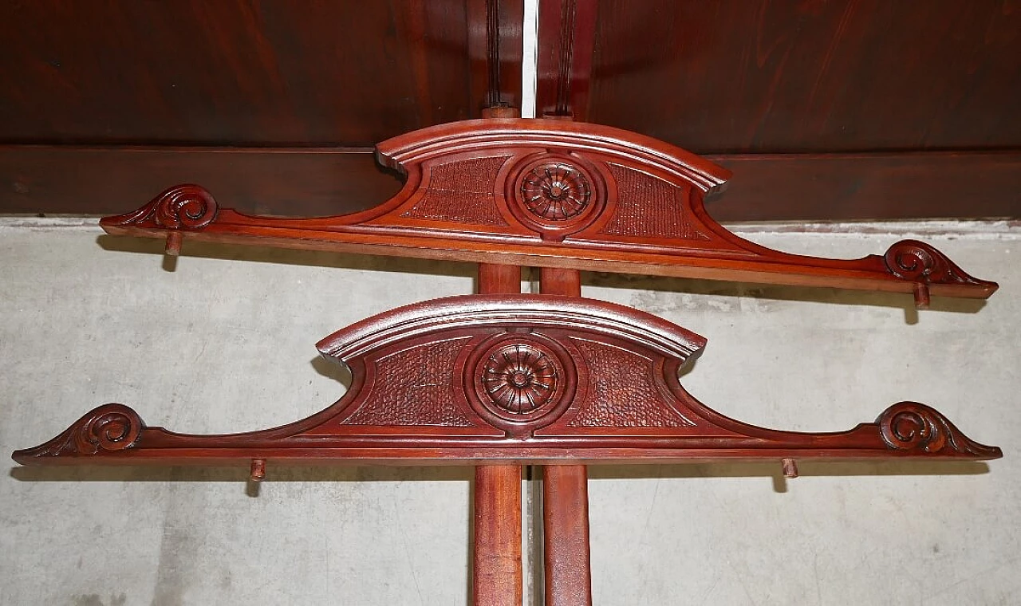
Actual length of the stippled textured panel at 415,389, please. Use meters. 0.21 metres
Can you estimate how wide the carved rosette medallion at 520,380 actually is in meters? 0.16 metres
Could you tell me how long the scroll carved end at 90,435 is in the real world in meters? 0.18 metres
